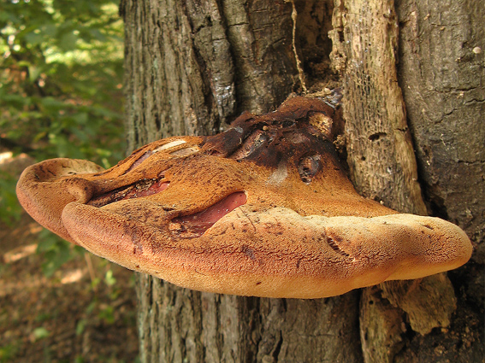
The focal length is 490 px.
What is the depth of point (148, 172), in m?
0.26
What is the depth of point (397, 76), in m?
0.29
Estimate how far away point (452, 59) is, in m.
0.27
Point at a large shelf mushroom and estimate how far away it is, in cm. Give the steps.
Location: (243, 213)
Opposite edges: (17, 190), (469, 241)
Apparent span = √((469 - 17)² + (241 - 190)²) = 455 px
True span ≈ 21.0 cm
Depth = focal length · true span / apparent span = 490 · 21.0 / 455 = 22.6 cm
